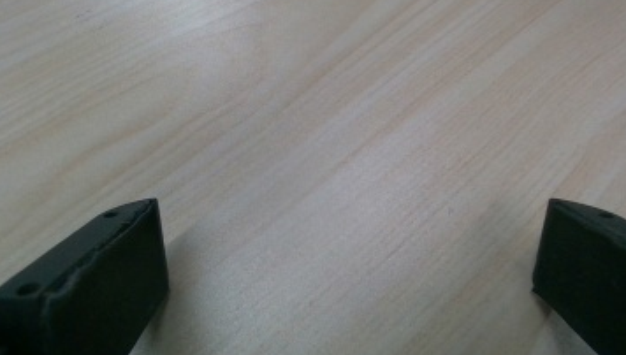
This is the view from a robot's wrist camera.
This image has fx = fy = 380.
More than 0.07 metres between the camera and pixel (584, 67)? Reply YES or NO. YES
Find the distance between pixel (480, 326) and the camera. 0.10 metres
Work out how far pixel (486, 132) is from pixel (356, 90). 0.04 metres
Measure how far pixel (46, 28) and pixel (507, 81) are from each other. 0.17 metres
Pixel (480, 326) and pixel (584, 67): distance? 0.10 metres
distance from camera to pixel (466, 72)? 0.14 metres
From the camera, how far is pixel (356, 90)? 0.13 metres
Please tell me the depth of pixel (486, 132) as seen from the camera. 0.12 metres
